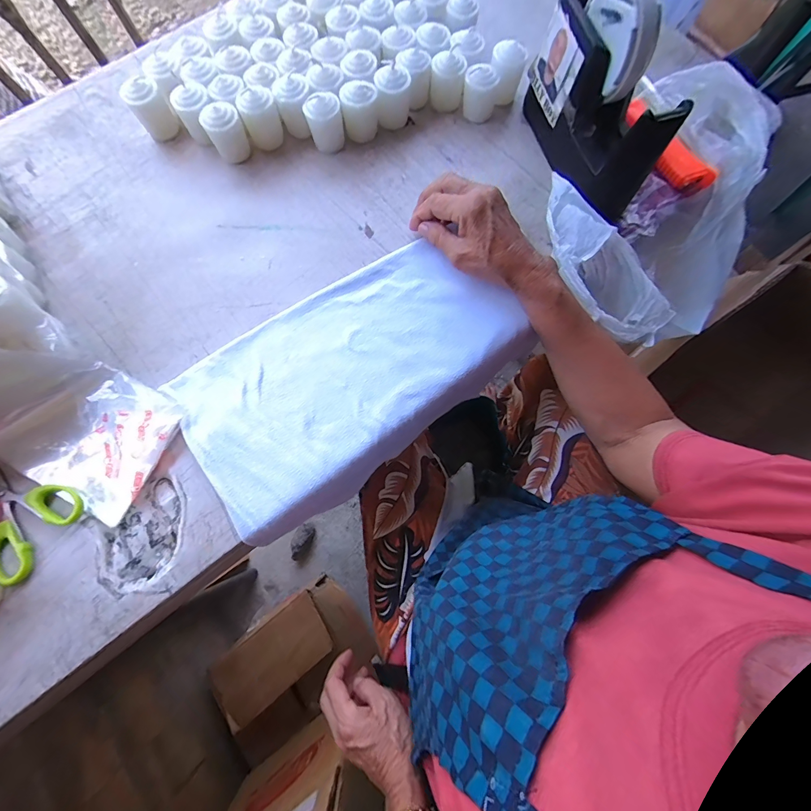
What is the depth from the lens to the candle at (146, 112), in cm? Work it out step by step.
Opposite edges: (129, 78), (174, 138)
Actual size parallel to the image plane ≈ 8.2 cm
Apparent size = √((174 − 129)² + (138 − 78)²) = 75 px
Focal length ≈ 360 px
Distance = focal length × actual size / apparent size = 360 × 8.2 / 75 = 39.4 cm
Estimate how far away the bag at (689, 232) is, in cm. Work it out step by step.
Opposite edges: (573, 294), (778, 107)
Actual size parallel to the image plane ≈ 29.9 cm
Apparent size = √((778 − 573)² + (294 − 107)²) = 277 px
Distance = focal length × actual size / apparent size = 360 × 29.9 / 277 = 38.9 cm
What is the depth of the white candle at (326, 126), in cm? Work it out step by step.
Opposite edges: (318, 91), (330, 154)
Actual size parallel to the image plane ≈ 6.8 cm
Apparent size = √((330 − 318)² + (154 − 91)²) = 64 px
Distance = focal length × actual size / apparent size = 360 × 6.8 / 64 = 38.2 cm
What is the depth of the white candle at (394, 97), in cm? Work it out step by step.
Opposite edges: (392, 64), (392, 130)
Actual size parallel to the image plane ≈ 7.4 cm
Apparent size = 130 − 64 = 66 px
Distance = focal length × actual size / apparent size = 360 × 7.4 / 66 = 40.4 cm
